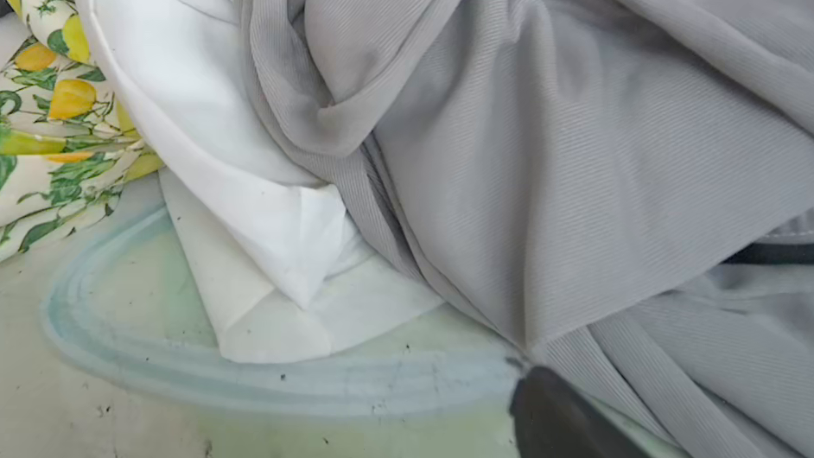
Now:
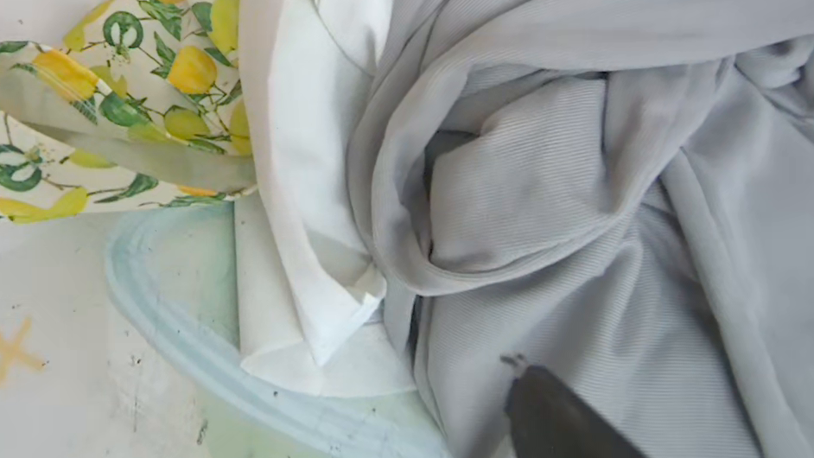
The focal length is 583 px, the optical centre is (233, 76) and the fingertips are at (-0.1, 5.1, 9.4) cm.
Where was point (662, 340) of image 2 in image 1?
[628, 81]
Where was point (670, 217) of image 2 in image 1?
out of view
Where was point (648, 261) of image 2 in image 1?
[561, 16]
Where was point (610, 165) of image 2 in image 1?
out of view
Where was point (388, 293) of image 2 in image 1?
[342, 195]
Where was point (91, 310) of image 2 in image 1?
[38, 379]
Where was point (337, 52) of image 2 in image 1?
[195, 14]
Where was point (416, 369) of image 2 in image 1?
[420, 267]
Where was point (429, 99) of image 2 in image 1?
out of view
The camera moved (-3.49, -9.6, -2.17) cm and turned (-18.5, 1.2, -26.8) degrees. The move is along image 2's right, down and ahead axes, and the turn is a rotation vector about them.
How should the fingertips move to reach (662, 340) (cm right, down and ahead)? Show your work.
In image 1: (628, 81)
Lens distortion: small
With the camera's turn undone = (628, 81) rotated by (18.5, -1.2, 26.8) degrees = (609, 73)
Disparity in y = 73 - 340 = -267 px
Pixels from centre = 73 - 76 = -3 px
Depth = (focal length * move down - pixels from centre * move ahead) / disparity = (583 * (-9.6) - (-3) * (-2.17)) / (-267) = (-5596.8 - 6.51) / (-267) = -5603.31 / (-267) = 21.0 cm
Right of the camera ~ 15.5 cm
Down from the camera ~ 9.0 cm
From the fingertips = (right, down, depth) - fingertips = (15.5, 9.0, 21.0) - (-0.1, 5.1, 9.4) = (15.6, 3.9, 11.6) cm
Between the fingers? no
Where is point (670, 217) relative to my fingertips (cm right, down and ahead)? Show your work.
In image 1: out of view, so can't triangulate
Estimated depth ~ 22.8 cm
Right of the camera ~ 17.1 cm
Down from the camera ~ 5.2 cm
From the fingertips = (right, down, depth) - fingertips = (17.1, 5.2, 22.8) - (-0.1, 5.1, 9.4) = (17.2, 0.1, 13.4) cm
Between the fingers? no
